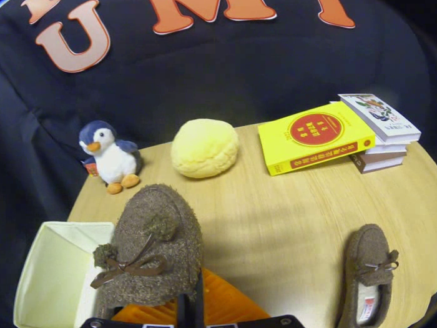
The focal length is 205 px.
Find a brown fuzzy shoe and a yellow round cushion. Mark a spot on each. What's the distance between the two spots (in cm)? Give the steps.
Brown fuzzy shoe: at (154, 248), depth ≈ 12.1 cm
Yellow round cushion: at (204, 148), depth ≈ 43.3 cm
Gap in the image plane ≈ 14.8 cm
Depth gap = 43.3 − 12.1 = 31.2 cm
Distance = √(gap in the image plane² + depth gap²) = √(14.8² + 31.2²) = 34.5 cm
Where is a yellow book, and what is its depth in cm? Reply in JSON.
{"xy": [316, 137], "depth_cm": 39.1}
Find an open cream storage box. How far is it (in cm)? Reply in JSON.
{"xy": [52, 278], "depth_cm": 28.8}
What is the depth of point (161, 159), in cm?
62.7
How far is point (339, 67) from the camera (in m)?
0.398
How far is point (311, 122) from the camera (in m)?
0.428
